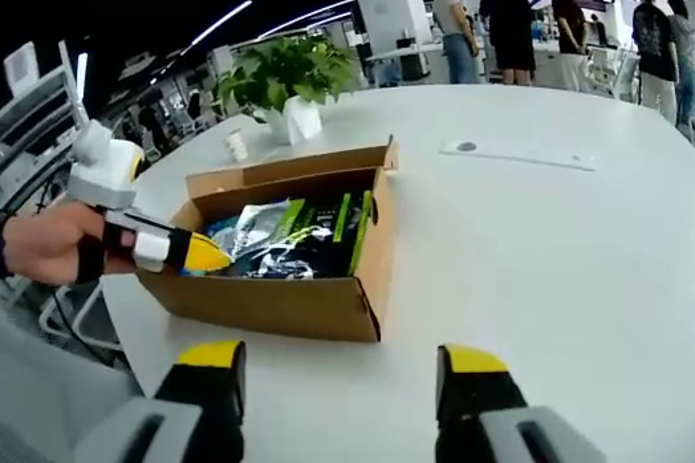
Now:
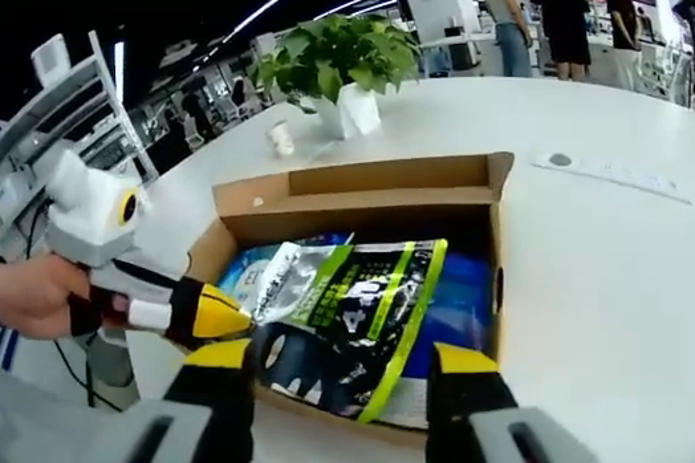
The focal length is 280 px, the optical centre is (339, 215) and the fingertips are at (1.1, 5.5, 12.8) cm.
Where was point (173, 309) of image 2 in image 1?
[170, 243]
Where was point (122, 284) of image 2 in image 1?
[131, 224]
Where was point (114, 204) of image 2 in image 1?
[130, 162]
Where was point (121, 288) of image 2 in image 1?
[130, 225]
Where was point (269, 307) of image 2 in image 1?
[244, 244]
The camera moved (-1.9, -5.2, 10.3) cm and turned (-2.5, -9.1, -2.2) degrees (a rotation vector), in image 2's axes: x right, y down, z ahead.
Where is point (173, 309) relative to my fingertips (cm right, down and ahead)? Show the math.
Same point in image 1: (170, 243)
Lens distortion: too large to triangulate
Depth by eye ≈ 16.3 cm
Right of the camera ≈ -11.7 cm
Down from the camera ≈ 6.6 cm
Offset = (right, down, depth) - fingertips = (-11.7, 6.6, 16.3) - (1.1, 5.5, 12.8) = (-12.8, 1.1, 3.5) cm
Between the fingers? no
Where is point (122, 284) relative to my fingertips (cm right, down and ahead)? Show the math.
Same point in image 1: (131, 224)
Lens distortion: too large to triangulate
Depth by eye ≈ 15.0 cm
Right of the camera ≈ -15.4 cm
Down from the camera ≈ 4.9 cm
Offset = (right, down, depth) - fingertips = (-15.4, 4.9, 15.0) - (1.1, 5.5, 12.8) = (-16.5, -0.6, 2.2) cm
Between the fingers? no
